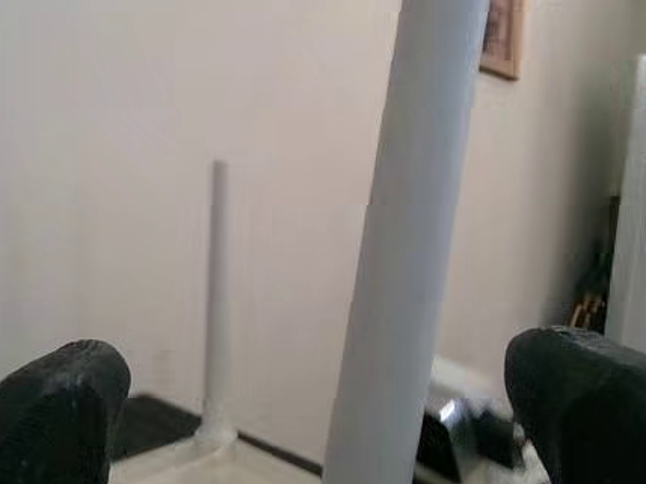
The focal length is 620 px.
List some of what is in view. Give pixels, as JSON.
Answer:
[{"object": "leg", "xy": [400, 294]}]

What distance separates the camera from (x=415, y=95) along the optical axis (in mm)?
167

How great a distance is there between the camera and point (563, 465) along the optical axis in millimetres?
83

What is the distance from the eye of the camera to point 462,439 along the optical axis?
221mm

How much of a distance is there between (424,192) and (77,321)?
73.1 cm

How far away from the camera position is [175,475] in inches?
27.03

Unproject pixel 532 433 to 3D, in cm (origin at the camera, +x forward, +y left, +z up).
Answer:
(9.4, -3.2, -2.9)

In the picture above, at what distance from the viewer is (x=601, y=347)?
0.088m

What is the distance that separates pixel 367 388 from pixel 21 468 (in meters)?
0.119

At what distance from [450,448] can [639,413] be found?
0.511ft

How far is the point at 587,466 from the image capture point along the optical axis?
7.8 centimetres

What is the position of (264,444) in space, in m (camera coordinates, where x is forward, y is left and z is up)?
(0.800, 0.079, -0.272)

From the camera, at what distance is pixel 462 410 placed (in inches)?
8.76

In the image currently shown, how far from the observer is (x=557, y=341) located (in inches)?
3.71

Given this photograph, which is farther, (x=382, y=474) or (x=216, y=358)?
(x=216, y=358)

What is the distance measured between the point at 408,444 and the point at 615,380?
0.109 meters

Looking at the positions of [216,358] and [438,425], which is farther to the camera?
[216,358]
